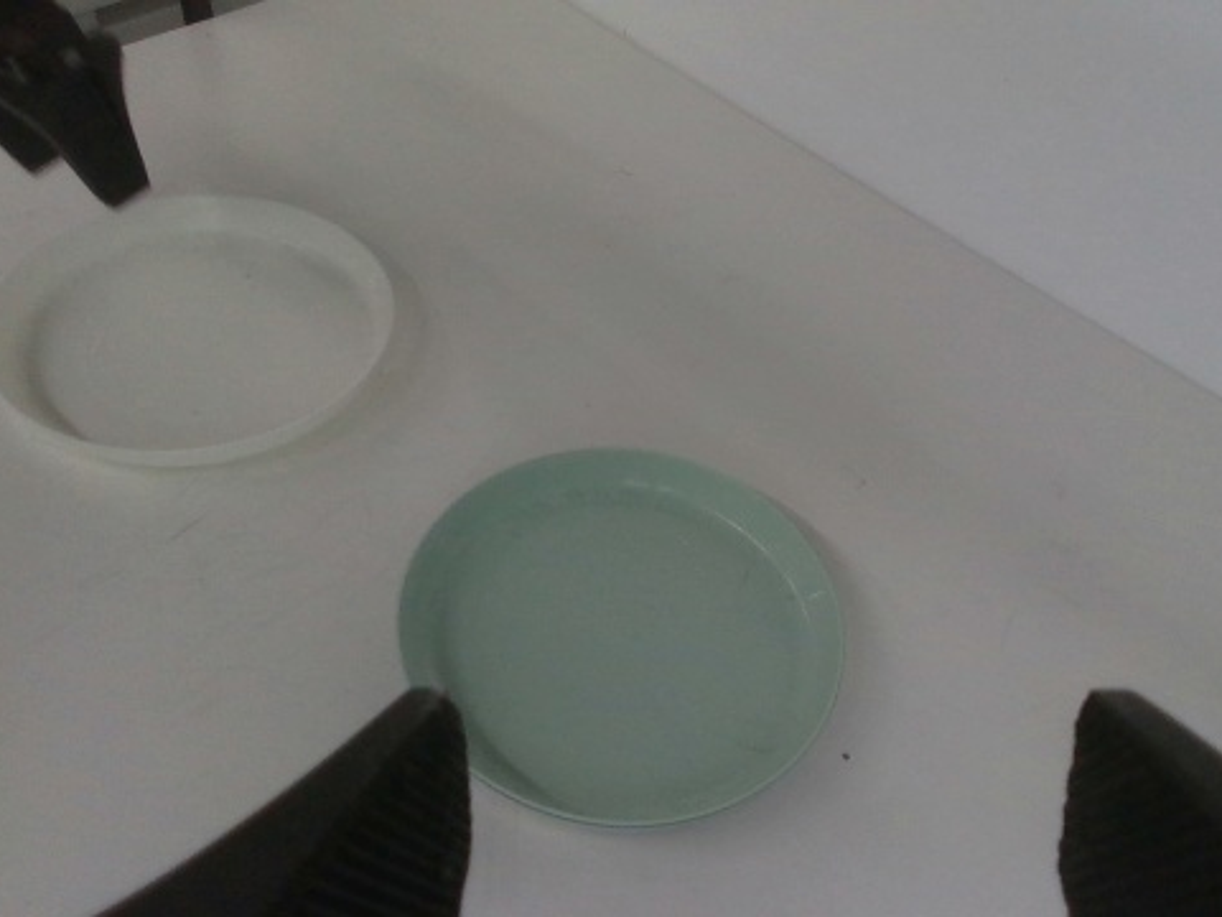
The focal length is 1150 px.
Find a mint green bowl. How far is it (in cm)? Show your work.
Location: (619, 632)
Endpoints: (400, 638), (843, 638)
Apparent size = 843 - 400 = 443 px
Physical size ≈ 18.7 cm
Depth = focal length * physical size / apparent size = 1150 * 18.7 / 443 = 48.5 cm
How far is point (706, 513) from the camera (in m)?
0.546
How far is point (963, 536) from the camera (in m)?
0.569
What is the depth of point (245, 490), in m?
0.534
